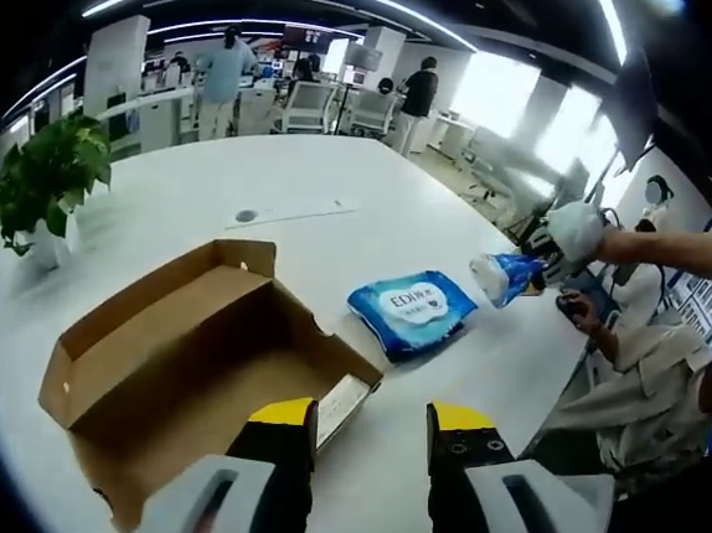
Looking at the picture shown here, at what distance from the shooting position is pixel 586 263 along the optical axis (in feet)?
0.84

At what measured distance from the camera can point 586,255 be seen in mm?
241

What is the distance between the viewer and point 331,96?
2.10 m

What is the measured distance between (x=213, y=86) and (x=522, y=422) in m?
2.87

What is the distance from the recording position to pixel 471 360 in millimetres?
349

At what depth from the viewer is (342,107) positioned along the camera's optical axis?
9.939 ft

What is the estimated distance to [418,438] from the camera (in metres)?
0.25

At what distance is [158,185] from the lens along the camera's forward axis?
510 millimetres

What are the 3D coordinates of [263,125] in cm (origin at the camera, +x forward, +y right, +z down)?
(242.8, -102.1, -153.8)

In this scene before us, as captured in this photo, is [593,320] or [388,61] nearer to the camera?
[593,320]

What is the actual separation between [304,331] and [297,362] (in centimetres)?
5.5

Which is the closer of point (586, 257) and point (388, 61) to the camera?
point (586, 257)

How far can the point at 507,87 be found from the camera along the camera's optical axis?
2981 mm

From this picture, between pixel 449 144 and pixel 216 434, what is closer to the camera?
pixel 216 434

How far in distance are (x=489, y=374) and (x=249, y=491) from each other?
1.261 feet

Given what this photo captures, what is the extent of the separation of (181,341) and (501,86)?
4905 millimetres

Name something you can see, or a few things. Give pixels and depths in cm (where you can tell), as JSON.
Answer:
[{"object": "open brown shoe box", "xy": [199, 355], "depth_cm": 21.9}, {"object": "tissue pack", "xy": [502, 275], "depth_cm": 34.0}, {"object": "white table", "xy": [336, 181], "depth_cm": 67.3}, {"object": "seated person", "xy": [640, 382]}, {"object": "potted green plant", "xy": [45, 189]}, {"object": "small round port", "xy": [247, 217], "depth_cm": 47.9}]

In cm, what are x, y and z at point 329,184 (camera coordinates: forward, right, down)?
(65.5, -7.1, -21.4)
